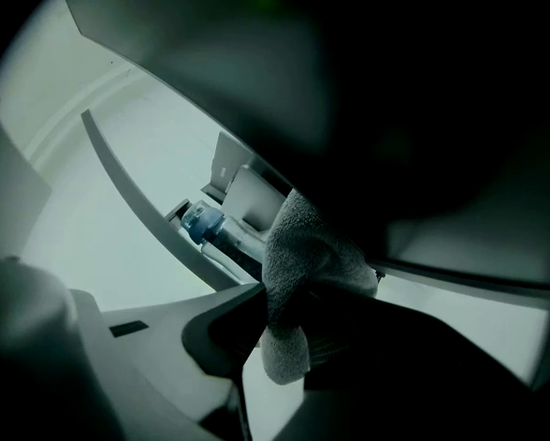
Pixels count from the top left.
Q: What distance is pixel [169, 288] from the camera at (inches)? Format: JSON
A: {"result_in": 33.6}
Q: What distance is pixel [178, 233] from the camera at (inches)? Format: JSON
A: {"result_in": 4.4}
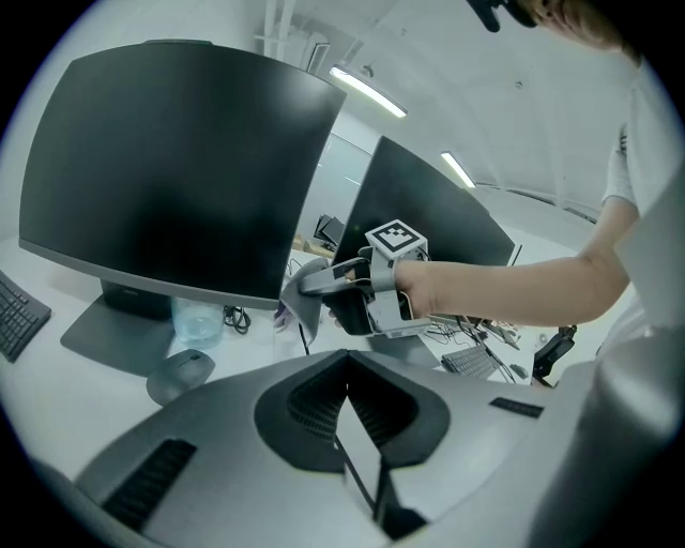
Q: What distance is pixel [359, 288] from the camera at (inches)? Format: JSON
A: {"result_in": 9.2}
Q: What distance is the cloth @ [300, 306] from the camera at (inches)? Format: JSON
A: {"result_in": 8.8}
